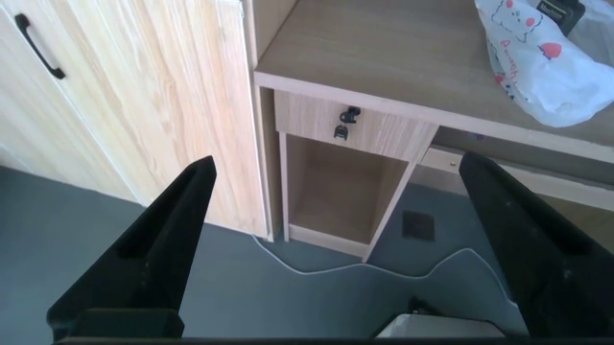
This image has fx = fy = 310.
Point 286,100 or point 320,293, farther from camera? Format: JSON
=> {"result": "point 320,293"}
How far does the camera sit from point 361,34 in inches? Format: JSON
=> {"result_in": 23.0}
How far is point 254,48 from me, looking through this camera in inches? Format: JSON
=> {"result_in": 19.2}
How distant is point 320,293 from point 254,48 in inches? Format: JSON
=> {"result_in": 29.0}
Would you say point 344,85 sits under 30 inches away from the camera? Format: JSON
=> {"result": true}
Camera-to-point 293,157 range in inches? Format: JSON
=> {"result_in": 29.6}
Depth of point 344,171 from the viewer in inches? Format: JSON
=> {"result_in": 42.4}
